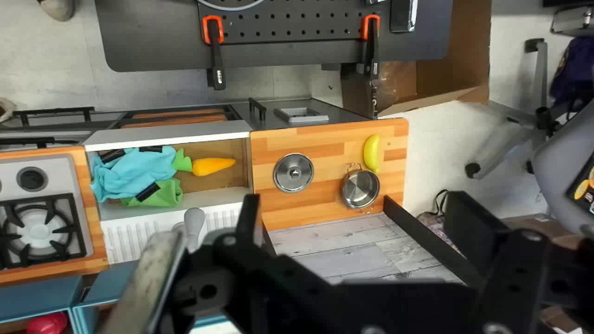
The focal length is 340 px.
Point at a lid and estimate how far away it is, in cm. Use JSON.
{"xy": [293, 168], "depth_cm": 80.5}
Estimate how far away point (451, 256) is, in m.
0.71
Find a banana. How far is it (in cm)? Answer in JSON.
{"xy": [372, 143], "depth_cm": 83.0}
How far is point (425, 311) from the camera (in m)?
0.09
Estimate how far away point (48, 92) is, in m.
1.10
